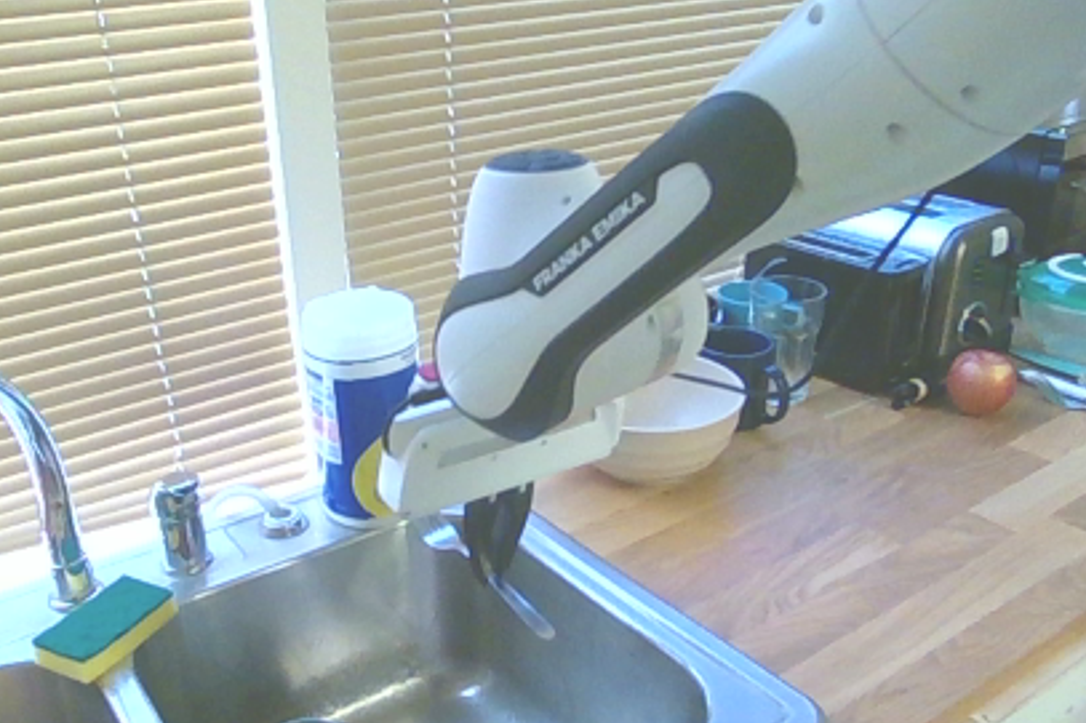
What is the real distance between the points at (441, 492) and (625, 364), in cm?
20.4
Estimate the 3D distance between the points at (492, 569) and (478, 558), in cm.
1.6
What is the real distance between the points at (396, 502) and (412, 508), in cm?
1.2
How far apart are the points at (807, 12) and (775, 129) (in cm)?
5.6
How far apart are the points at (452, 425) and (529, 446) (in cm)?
7.9
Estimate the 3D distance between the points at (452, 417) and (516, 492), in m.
0.107
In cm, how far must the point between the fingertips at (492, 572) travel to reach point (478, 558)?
1.9
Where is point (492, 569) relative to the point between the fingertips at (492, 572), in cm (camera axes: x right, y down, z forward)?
-0.1, -0.6, -1.9
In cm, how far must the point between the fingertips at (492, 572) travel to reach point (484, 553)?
3.2
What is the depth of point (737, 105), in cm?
46.5
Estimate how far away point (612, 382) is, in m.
0.610
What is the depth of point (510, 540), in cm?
83.3
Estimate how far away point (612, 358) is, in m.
0.599
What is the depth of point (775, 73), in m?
0.464
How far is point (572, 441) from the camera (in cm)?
80.6
